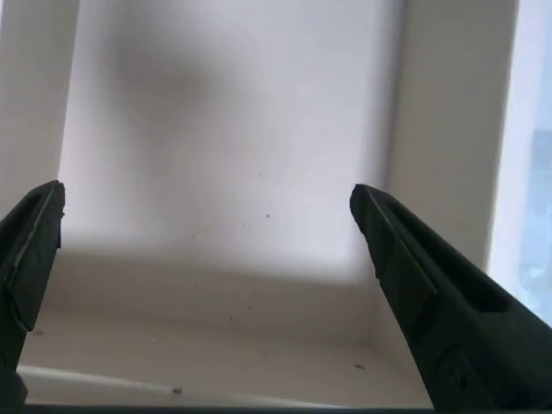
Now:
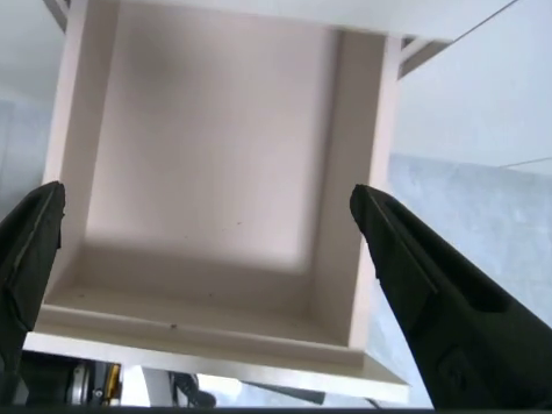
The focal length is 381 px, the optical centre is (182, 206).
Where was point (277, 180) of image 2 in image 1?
[320, 154]
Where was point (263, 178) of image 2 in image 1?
[301, 151]
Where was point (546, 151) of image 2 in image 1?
out of view
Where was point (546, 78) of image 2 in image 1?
out of view
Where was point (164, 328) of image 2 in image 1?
[162, 393]
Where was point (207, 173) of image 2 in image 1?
[221, 146]
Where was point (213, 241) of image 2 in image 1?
[232, 241]
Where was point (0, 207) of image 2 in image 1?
out of view
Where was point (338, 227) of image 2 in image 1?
[425, 219]
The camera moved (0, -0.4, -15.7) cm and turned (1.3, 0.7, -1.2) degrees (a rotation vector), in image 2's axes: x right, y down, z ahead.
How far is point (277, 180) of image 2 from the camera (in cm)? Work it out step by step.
Match in image 1: (320, 154)
Lens distortion: small
Corrected for the turn = (320, 154) rotated by (-1.3, -0.7, 1.2) degrees = (315, 166)
Shift in x = 315 − 277 = 38 px
Pixels from centre = 315 − 182 = 133 px
Depth = (focal length × move right − pixels from centre × move ahead) / shift = (381 × 0 − 133 × (-15.7)) / 38 = (0 − (-2088.1)) / 38 = 2088.1 / 38 = 54.9 cm
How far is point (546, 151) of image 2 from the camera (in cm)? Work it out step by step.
Match in image 1: out of view, so can't triangulate
Depth by eye ≈ 62.7 cm
